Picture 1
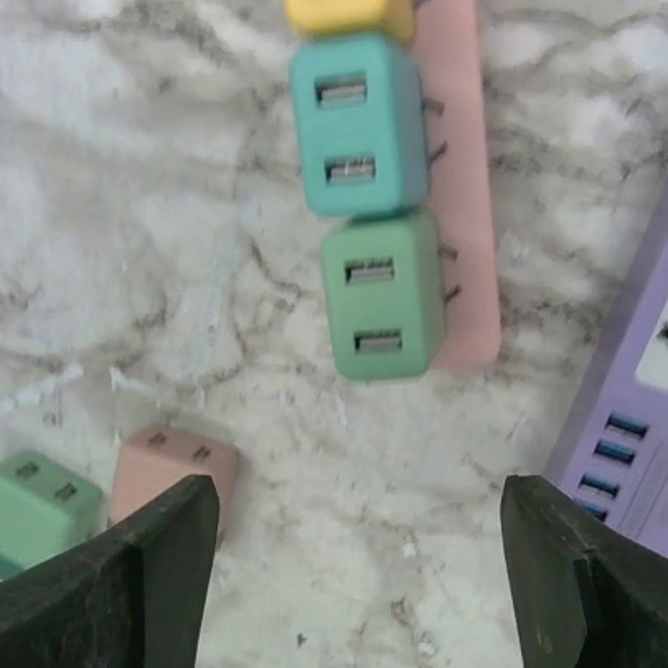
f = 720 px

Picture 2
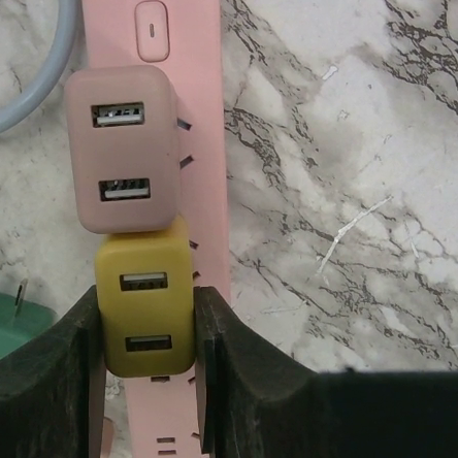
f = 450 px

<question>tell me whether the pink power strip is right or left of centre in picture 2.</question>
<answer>left</answer>
